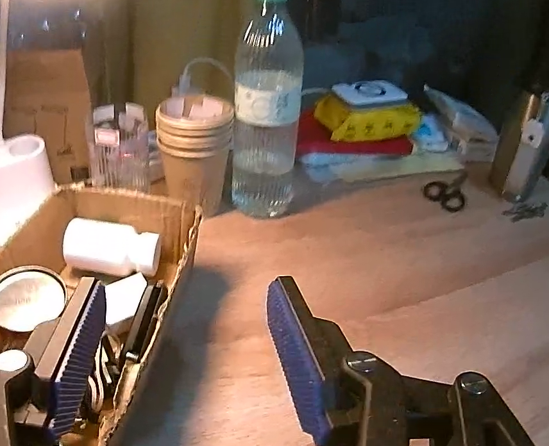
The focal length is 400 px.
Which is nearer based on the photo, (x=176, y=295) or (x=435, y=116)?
(x=176, y=295)

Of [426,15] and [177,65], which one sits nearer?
[177,65]

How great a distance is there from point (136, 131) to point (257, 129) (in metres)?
0.11

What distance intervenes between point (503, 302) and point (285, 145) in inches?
10.62

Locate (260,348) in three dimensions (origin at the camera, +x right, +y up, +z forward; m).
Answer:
(-0.007, -0.094, 0.288)

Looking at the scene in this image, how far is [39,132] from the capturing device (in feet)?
1.18

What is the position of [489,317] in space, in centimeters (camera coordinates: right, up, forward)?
(20.6, -9.1, 32.8)

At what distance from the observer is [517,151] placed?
430 millimetres

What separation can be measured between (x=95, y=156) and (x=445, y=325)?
0.35m

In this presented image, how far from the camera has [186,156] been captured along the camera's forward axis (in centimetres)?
34.1

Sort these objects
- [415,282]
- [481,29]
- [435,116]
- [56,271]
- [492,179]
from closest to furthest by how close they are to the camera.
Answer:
1. [56,271]
2. [415,282]
3. [492,179]
4. [435,116]
5. [481,29]

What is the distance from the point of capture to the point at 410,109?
49.7 centimetres

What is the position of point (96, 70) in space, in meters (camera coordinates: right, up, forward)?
(-0.191, 0.168, 0.380)

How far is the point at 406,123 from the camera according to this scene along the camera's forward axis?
49.4cm

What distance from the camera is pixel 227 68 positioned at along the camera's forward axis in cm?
47.8

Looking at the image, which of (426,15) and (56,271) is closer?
(56,271)

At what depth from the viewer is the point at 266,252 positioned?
373 mm

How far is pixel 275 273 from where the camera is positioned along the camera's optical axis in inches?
13.84

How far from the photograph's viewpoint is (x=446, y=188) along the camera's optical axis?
1.597 feet

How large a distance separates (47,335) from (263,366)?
21.4 centimetres

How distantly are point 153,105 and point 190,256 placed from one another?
28.1cm

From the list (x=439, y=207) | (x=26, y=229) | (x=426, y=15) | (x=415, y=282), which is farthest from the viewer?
(x=426, y=15)

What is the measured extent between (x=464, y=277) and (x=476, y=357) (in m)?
0.10
